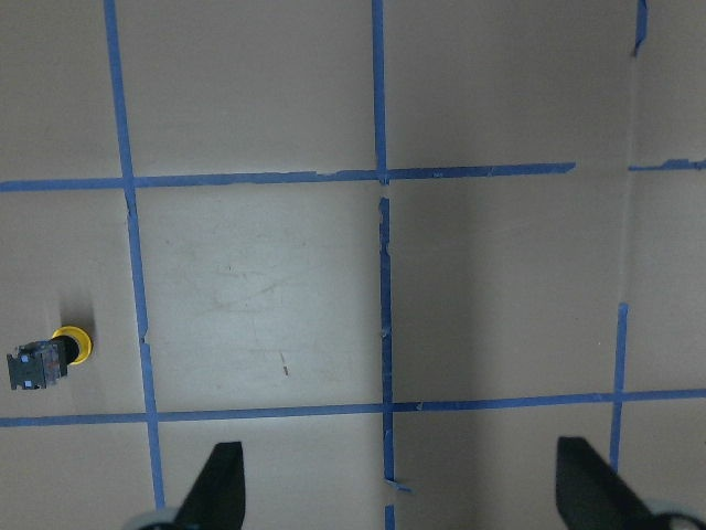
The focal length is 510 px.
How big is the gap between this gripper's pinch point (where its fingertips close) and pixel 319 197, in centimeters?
35.5

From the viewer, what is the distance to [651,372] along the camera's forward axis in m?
0.532

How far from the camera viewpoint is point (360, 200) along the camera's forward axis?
19.33 inches

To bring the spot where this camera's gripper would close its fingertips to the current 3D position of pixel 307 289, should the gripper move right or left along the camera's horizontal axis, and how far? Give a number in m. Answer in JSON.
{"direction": "left", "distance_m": 0.061}

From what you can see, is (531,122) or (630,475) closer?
(531,122)

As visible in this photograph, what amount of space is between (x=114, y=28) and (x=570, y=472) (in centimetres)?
50.1

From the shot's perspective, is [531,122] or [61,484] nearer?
[531,122]

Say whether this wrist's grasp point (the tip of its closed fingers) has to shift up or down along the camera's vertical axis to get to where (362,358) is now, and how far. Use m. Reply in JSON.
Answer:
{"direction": "down", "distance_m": 0.035}

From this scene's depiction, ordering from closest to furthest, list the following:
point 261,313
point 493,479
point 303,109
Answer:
point 303,109, point 261,313, point 493,479

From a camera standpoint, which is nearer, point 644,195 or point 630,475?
point 644,195

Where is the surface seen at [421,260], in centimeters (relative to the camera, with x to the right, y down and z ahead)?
(6.5, -0.7, 50.3)

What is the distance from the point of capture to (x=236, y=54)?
465 millimetres

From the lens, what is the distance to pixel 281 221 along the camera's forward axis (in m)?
0.492

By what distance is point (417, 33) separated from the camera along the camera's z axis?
1.530 feet

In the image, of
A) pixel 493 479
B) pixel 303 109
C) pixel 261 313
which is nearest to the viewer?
pixel 303 109

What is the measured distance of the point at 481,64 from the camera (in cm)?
47.3

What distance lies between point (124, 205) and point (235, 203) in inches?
4.13

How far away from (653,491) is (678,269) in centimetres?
24.7

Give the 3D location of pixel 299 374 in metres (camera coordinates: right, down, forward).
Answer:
(-0.057, 0.109, 0.520)

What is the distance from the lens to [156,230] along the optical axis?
0.490m

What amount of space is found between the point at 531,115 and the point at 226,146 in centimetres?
28.7

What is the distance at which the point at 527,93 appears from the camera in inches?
18.84

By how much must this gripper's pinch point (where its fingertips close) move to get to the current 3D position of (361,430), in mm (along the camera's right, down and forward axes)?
(-7, 112, 372)

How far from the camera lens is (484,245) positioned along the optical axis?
503 mm

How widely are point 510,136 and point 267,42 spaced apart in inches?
9.48

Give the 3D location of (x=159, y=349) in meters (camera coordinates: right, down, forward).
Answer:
(-0.196, 0.082, 0.511)

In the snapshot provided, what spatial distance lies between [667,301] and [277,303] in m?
0.395
